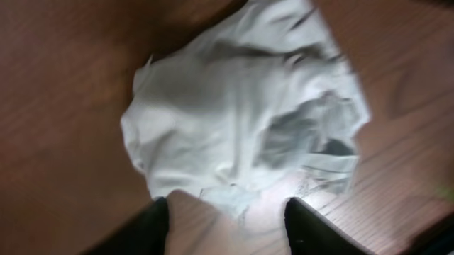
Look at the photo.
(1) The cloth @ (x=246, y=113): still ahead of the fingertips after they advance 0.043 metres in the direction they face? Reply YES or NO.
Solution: YES.
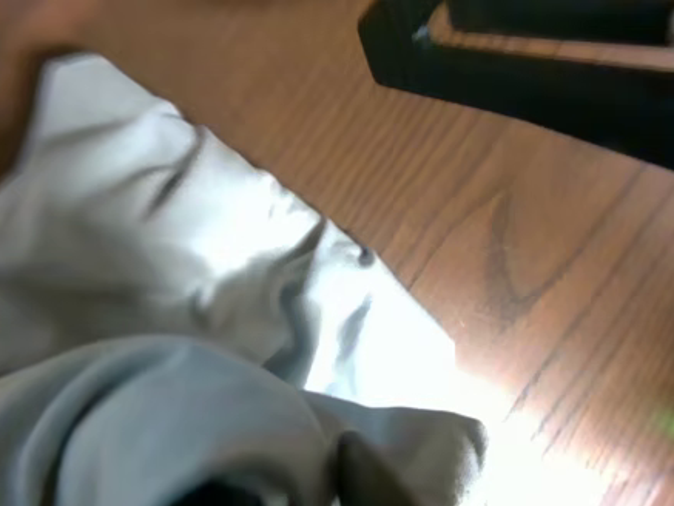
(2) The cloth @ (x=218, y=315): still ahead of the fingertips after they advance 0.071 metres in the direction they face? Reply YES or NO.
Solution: YES.
